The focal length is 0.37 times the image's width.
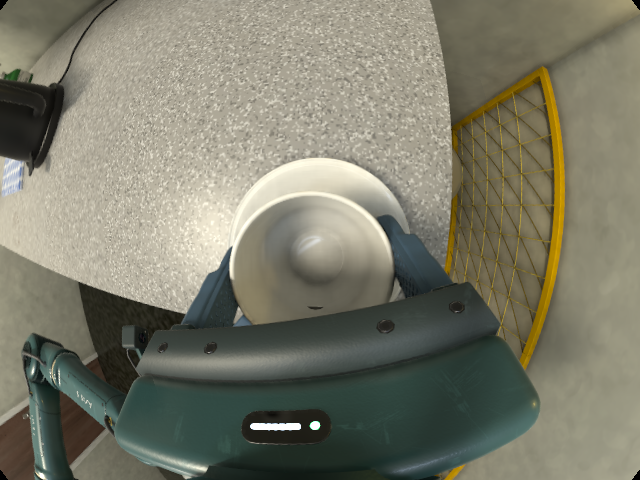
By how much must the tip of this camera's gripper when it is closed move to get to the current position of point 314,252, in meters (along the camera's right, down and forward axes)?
(0.002, 0.007, 0.021)

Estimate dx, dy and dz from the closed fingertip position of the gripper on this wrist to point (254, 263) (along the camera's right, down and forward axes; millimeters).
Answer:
(-35, 13, -6)

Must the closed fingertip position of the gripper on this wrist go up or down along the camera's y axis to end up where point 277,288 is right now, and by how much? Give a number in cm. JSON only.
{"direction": "down", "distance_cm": 3.2}

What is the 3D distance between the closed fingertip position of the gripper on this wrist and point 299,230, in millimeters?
20

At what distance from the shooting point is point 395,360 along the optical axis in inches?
1.88

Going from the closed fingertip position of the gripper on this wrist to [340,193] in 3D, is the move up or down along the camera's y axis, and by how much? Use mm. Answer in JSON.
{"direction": "up", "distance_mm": 39}

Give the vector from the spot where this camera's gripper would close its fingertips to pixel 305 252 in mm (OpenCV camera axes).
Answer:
(-5, 7, 21)

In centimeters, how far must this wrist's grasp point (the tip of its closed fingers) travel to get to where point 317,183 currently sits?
5.7

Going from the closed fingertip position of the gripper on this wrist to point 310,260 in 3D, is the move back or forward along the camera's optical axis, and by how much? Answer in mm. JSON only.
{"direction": "forward", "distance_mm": 21}

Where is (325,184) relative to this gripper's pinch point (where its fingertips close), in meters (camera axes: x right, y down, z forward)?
(0.010, -0.046, 0.031)

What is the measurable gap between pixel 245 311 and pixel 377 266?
8.1 centimetres

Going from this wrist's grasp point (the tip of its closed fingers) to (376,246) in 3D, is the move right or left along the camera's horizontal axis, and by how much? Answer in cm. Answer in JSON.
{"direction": "right", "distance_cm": 3.8}

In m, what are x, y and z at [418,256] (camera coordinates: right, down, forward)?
(0.044, 0.007, 0.099)

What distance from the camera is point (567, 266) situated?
37.1 cm

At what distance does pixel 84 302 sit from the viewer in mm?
1285

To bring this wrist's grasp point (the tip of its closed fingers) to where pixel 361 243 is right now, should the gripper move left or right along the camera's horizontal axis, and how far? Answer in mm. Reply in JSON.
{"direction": "right", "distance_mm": 33}

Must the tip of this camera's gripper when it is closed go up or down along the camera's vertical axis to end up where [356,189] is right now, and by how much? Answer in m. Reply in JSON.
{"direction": "up", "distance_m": 0.042}

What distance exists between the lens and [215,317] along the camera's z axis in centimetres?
9.9

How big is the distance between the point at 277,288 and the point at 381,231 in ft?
0.281

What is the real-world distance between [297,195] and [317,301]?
0.275 feet
